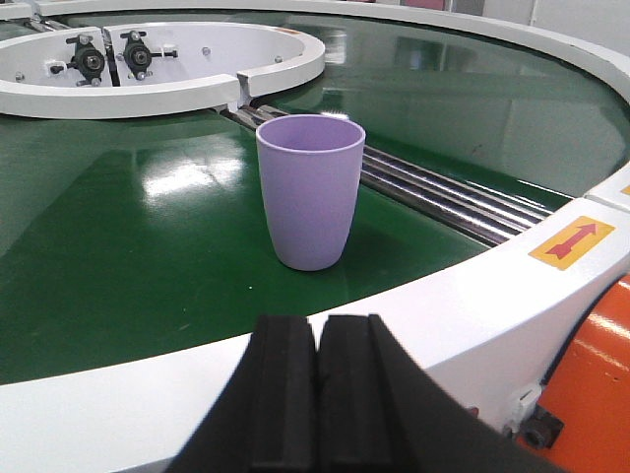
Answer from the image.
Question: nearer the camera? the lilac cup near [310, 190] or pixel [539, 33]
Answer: the lilac cup near [310, 190]

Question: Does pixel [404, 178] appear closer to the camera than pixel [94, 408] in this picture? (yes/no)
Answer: no

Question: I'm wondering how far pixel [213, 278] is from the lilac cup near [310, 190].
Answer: 0.105 m

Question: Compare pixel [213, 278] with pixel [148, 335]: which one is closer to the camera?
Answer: pixel [148, 335]

